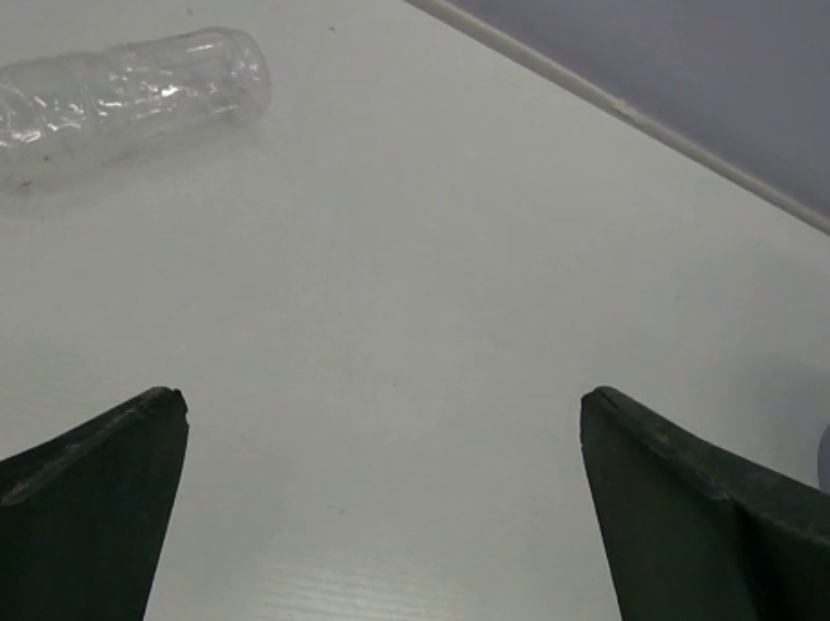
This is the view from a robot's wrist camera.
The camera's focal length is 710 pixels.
Prompt: Find: distance between gripper tips and the bottle. I need it in inches. A rough figure will do. Tell me briefly.
Response: Distance from the claw tips to the bottle is estimated at 12 inches.

